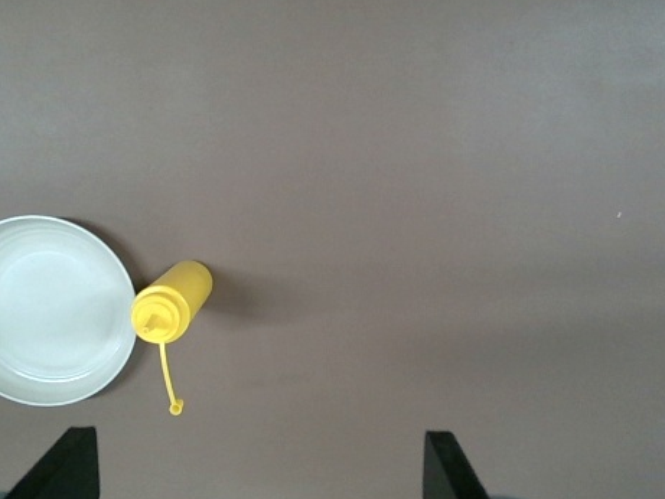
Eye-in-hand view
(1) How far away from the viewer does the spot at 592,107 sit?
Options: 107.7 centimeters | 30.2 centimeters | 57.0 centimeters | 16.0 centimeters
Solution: 57.0 centimeters
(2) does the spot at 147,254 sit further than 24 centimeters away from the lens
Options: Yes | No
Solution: Yes
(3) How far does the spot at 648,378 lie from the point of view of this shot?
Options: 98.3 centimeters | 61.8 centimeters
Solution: 61.8 centimeters
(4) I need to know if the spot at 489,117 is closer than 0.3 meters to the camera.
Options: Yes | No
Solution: No
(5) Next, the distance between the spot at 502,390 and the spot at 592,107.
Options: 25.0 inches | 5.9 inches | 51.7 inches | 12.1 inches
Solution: 12.1 inches
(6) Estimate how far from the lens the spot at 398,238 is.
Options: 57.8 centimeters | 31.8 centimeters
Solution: 57.8 centimeters
